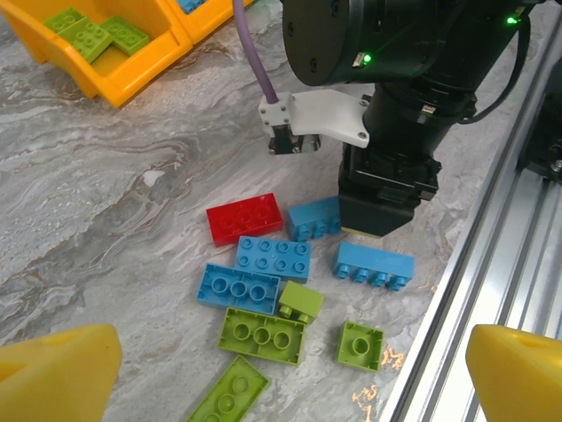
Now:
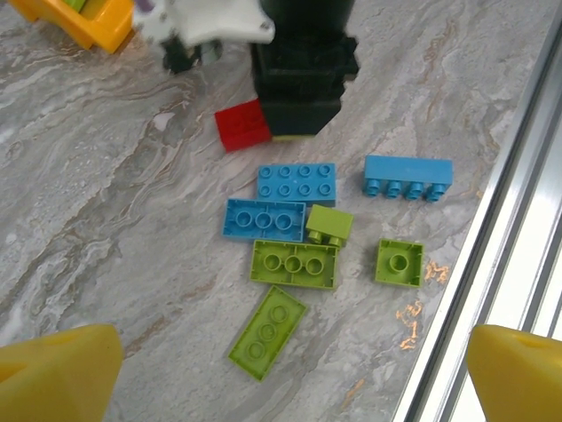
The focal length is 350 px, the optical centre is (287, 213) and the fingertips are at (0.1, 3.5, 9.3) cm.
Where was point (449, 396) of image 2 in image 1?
out of view
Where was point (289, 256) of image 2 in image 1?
[259, 327]
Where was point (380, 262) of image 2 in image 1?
[343, 343]
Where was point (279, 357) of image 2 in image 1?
out of view
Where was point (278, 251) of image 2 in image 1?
[248, 321]
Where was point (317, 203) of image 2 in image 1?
[291, 279]
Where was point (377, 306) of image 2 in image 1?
[336, 386]
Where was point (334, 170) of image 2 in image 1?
[309, 250]
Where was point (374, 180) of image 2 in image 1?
[345, 265]
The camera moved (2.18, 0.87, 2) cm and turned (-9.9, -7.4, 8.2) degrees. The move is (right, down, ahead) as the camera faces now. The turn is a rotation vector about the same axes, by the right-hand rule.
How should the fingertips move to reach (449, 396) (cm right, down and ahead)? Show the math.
Same point in image 1: out of view, so can't triangulate
Depth by eye ≈ 24.3 cm
Right of the camera ≈ 11.4 cm
Down from the camera ≈ 12.9 cm
Offset = (right, down, depth) - fingertips = (11.4, 12.9, 24.3) - (0.1, 3.5, 9.3) = (11.3, 9.4, 15.0) cm
Between the fingers? no
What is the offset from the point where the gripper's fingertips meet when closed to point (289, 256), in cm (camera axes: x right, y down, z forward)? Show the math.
Same point in image 1: (259, 327)
Lens distortion: small
Corrected for the turn = (259, 327) rotated by (9.9, 7.4, -8.2) degrees = (316, 263)
Parallax in x = 316 - 289 = 27 px
Pixels from centre = 316 - 287 = 29 px
Depth = (focal length · move right - pixels from centre · move ahead) / parallax = (350 · 2.18 - 29 · 2) / 27 = (763 - 58) / 27 = 705 / 27 = 26.1 cm
Right of the camera = (x - centre x) · depth / focal length = (289 - 287) · 26.1 / 350 = 0.1 cm
Down from the camera = (y - centre y) · depth / focal length = (256 - 213) · 26.1 / 350 = 3.2 cm
Offset = (right, down, depth) - fingertips = (0.1, 3.2, 26.1) - (0.1, 3.5, 9.3) = (0.0, -0.3, 16.8) cm
Between the fingers? no
